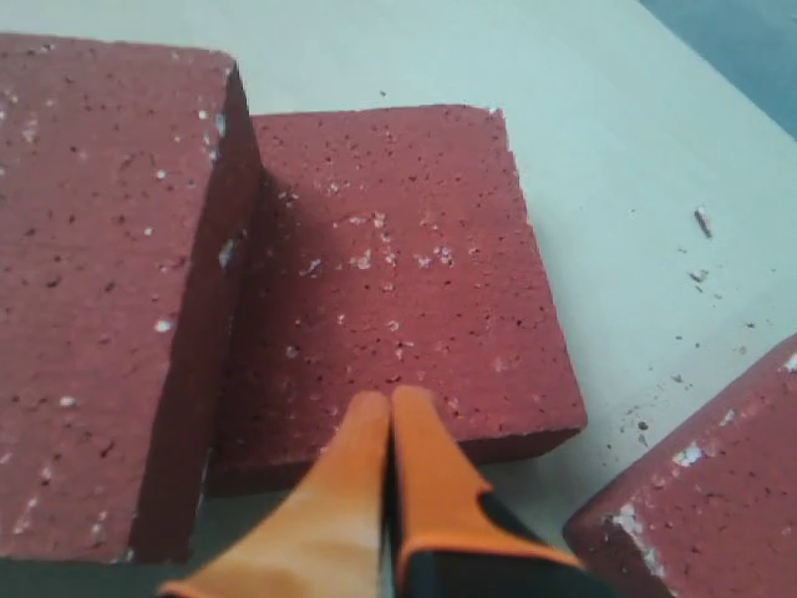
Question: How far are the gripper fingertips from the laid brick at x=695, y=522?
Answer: approx 3.7 inches

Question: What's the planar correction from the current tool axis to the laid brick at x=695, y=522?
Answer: 3.1 inches right, 1.8 inches down

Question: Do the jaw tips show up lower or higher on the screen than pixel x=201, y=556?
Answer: higher

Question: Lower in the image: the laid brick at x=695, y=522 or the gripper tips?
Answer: the laid brick at x=695, y=522

